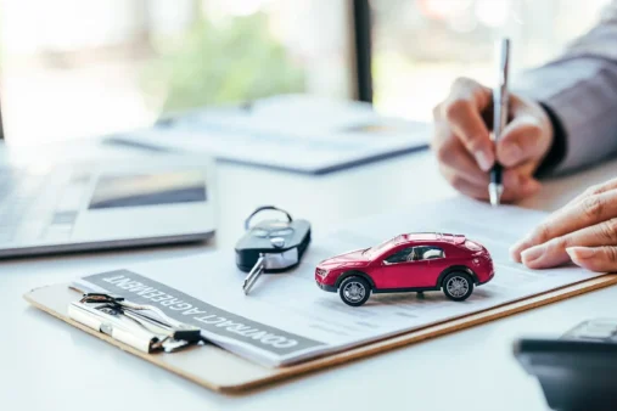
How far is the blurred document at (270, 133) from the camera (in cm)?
136.6
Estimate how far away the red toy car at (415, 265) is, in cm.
78.3
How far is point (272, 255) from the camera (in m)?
0.858
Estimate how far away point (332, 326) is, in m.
0.801
